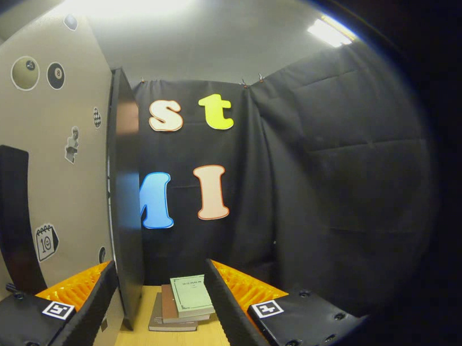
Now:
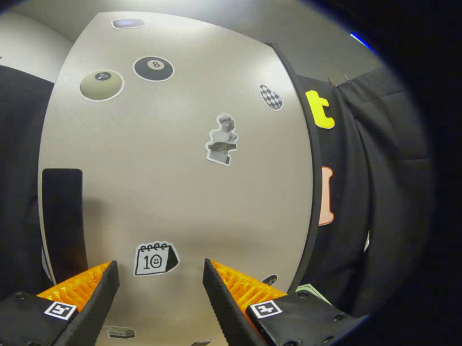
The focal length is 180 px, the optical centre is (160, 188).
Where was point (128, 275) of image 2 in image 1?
[37, 258]
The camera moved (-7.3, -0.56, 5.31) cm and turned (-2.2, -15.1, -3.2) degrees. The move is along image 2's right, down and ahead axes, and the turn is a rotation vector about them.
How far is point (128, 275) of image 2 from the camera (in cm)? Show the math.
Match in image 1: (37, 258)
Lens distortion: too large to triangulate
Depth ≈ 15.0 cm
